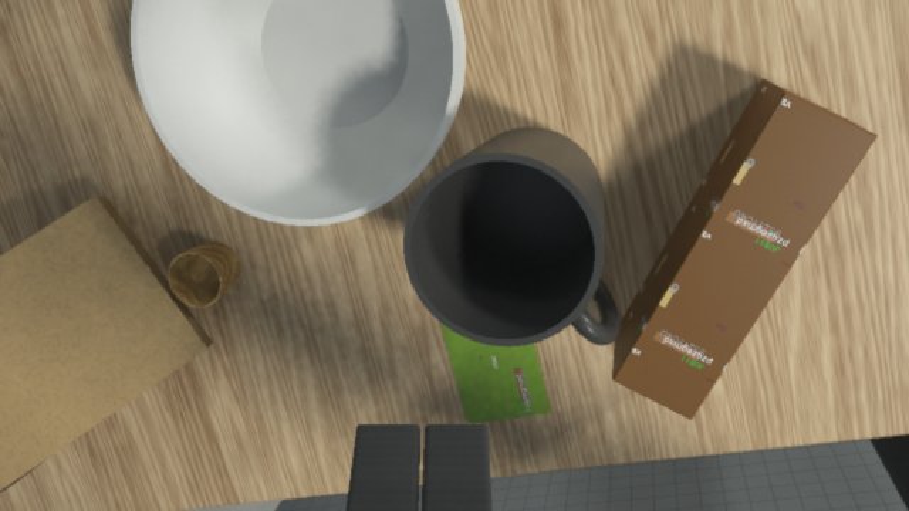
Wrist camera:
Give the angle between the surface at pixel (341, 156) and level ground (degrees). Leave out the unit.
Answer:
40
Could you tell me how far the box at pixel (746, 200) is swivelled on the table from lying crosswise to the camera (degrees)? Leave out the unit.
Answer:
65
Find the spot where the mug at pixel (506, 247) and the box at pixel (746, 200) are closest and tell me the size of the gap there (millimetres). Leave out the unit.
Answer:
8
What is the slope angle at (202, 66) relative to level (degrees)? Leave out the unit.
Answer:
52
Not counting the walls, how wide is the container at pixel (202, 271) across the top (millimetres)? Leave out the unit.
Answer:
33
